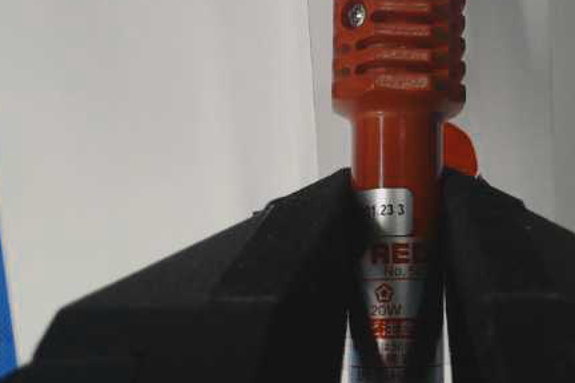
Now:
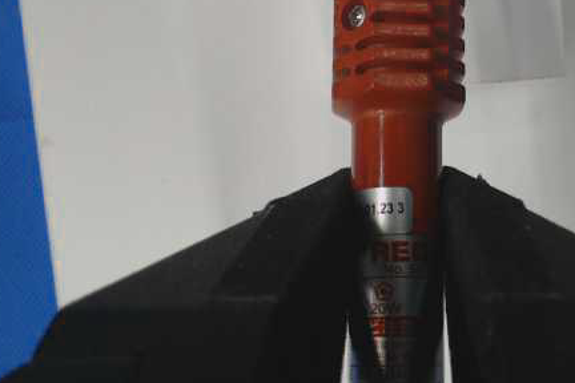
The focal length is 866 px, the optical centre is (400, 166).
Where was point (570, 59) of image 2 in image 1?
hidden
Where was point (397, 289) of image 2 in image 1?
moved
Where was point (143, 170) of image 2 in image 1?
out of view
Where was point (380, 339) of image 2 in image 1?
moved
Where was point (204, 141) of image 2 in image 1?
out of view
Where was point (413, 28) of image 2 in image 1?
moved
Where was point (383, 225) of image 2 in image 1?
moved
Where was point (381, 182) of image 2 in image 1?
moved
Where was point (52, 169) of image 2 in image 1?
out of view
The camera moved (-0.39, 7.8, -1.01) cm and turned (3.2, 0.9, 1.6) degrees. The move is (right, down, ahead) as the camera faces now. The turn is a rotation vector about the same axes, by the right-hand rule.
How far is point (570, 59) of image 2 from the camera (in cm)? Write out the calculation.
Same point in image 1: hidden, so can't triangulate
Depth by eye ≈ 22.9 cm
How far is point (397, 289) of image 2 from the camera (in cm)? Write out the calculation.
Same point in image 1: it moved, so can't triangulate
Depth by eye ≈ 14.5 cm
